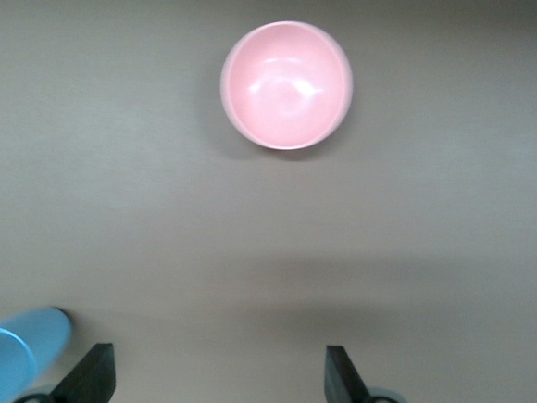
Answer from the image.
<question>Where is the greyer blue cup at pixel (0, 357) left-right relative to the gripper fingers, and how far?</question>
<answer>0.215 meters to the left</answer>
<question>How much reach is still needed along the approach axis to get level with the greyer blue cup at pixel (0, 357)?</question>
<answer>0.157 meters</answer>
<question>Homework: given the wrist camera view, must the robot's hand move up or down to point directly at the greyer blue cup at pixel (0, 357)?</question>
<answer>down</answer>
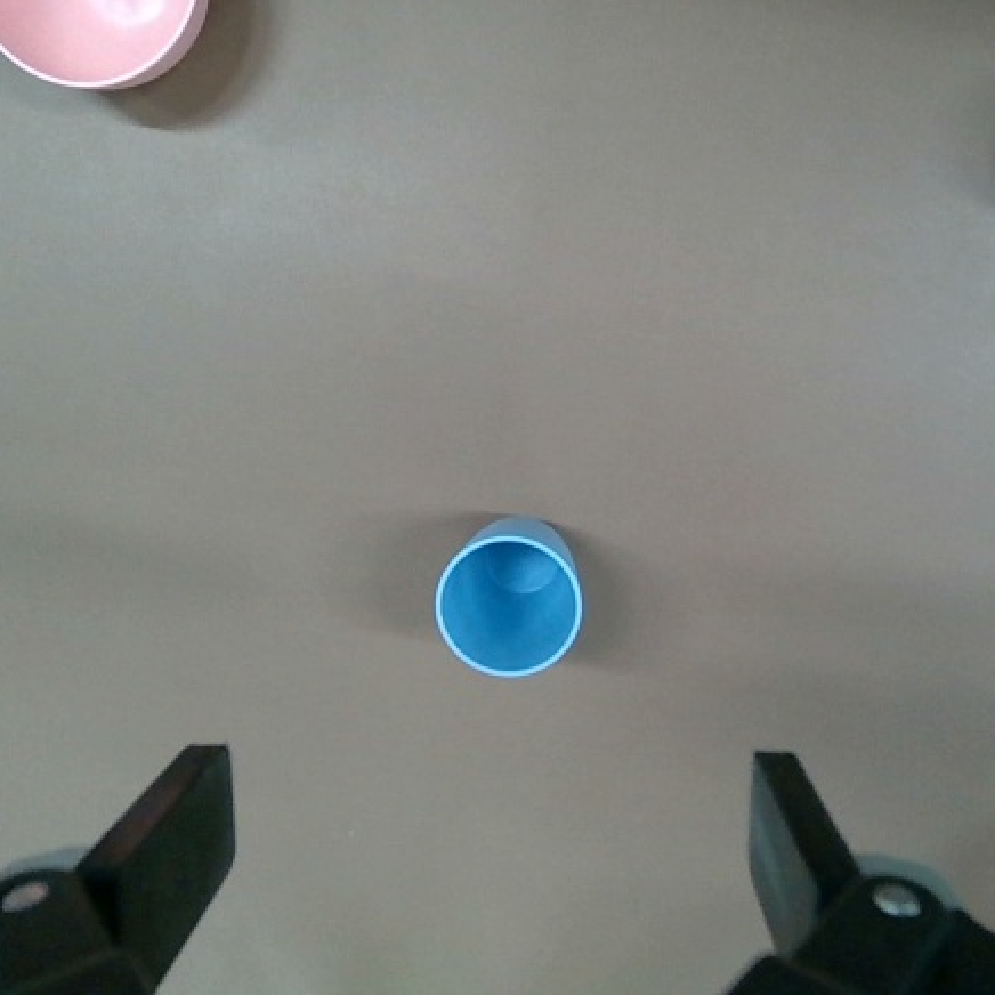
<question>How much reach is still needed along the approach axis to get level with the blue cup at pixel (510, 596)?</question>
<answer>0.402 meters</answer>
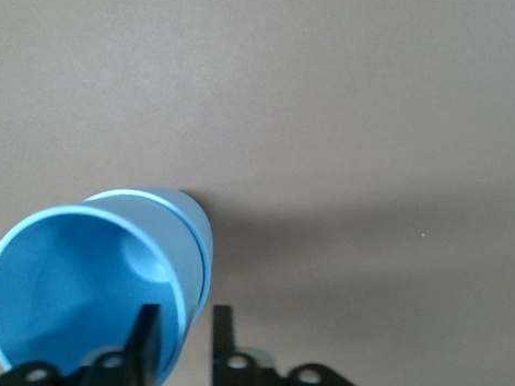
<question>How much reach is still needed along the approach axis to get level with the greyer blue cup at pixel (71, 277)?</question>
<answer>0.041 meters</answer>
